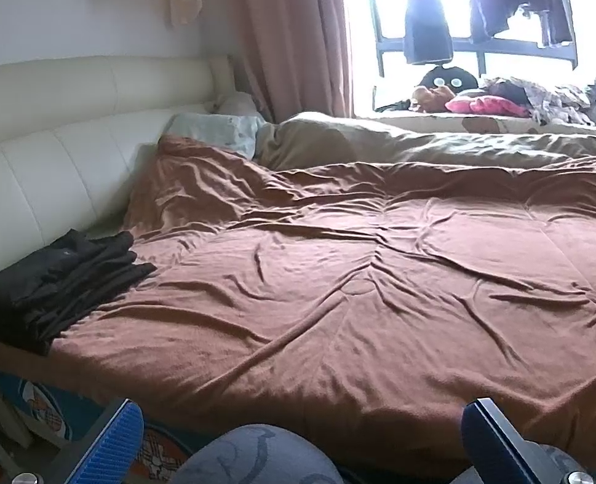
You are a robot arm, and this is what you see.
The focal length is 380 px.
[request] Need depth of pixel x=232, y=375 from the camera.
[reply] I'd say 0.354 m.
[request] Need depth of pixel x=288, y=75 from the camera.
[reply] I'd say 1.861 m.
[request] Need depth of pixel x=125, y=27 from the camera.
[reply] I'd say 1.307 m.
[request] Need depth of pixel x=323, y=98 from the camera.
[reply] I'd say 1.870 m.
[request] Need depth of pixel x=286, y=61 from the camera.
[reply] I'd say 1.833 m.
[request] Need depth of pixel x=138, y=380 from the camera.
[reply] I'd say 0.373 m.
